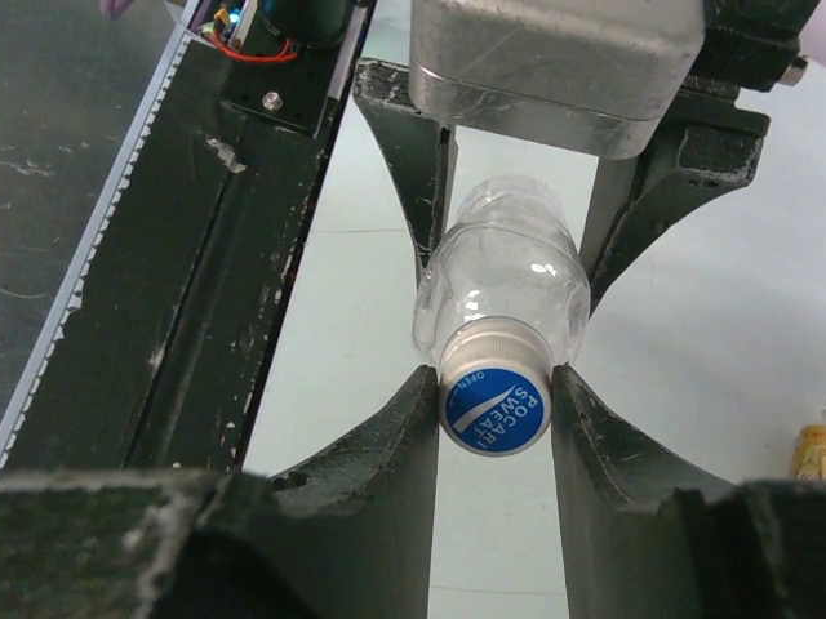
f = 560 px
- Distance of the round blue label located at (494, 402) from the lens, in cm? Digits only.
= 13.4
- Is the small round blue-topped plastic cap located at (494, 361) less than 4 cm away from the gripper tips or not?
= Yes
